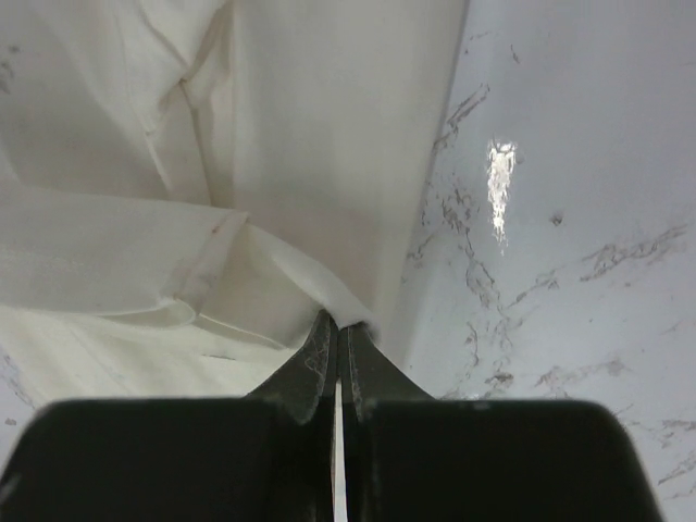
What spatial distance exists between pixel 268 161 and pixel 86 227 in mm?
71

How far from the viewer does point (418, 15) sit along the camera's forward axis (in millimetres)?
149

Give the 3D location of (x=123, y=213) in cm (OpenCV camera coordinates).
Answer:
(-8.1, -1.8, 15.3)

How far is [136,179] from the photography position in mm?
187

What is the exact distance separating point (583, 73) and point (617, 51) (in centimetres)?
1.1

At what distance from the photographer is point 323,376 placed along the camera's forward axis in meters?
0.089

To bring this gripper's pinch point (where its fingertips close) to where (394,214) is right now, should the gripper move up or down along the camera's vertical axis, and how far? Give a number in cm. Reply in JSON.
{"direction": "up", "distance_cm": 4.1}

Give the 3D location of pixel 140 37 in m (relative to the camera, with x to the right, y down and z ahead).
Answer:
(-0.071, -0.078, 0.146)

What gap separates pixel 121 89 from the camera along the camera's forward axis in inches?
6.60

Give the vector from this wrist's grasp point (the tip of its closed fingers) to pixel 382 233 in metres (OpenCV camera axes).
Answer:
(0.017, -0.033, 0.033)

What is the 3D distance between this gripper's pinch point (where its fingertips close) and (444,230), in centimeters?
6.3

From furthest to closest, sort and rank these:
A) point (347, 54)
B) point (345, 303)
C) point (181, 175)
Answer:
point (181, 175) > point (347, 54) > point (345, 303)

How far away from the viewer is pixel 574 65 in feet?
0.478

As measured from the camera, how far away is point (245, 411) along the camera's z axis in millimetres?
33

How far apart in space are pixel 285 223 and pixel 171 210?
0.157 ft

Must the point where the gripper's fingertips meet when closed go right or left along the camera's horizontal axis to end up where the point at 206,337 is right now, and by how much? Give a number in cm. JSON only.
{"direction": "left", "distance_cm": 4.5}

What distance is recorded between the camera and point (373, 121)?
16.4 centimetres

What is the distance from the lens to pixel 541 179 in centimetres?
16.3

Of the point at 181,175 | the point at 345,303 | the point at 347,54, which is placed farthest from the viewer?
the point at 181,175

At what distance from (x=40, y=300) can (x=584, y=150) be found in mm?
197

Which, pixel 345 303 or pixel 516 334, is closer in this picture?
pixel 345 303

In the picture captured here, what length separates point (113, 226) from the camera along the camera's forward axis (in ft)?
0.491

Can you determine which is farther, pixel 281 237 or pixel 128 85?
pixel 281 237

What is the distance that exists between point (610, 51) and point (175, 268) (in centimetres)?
16.2

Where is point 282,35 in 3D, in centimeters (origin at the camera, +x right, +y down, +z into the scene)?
(-2.3, -8.3, 15.5)

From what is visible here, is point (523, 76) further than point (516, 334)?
No

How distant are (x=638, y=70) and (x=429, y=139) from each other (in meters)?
0.073
